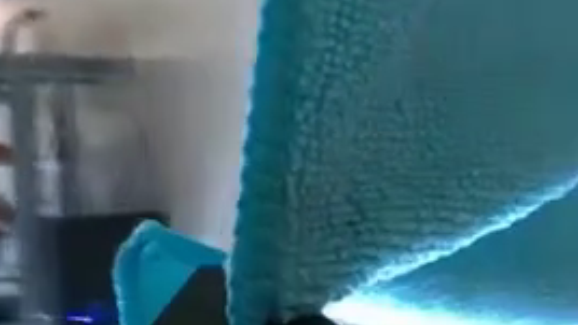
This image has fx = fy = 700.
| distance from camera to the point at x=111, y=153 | 3.1 meters |
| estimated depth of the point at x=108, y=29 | 3.2 meters |
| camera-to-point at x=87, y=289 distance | 2.8 meters |
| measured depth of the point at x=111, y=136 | 3.1 meters |
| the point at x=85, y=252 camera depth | 2.7 meters |
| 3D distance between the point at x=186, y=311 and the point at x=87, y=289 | 2.8 meters |
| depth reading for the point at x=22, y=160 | 2.9 meters |
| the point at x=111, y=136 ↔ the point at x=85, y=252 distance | 0.6 meters |
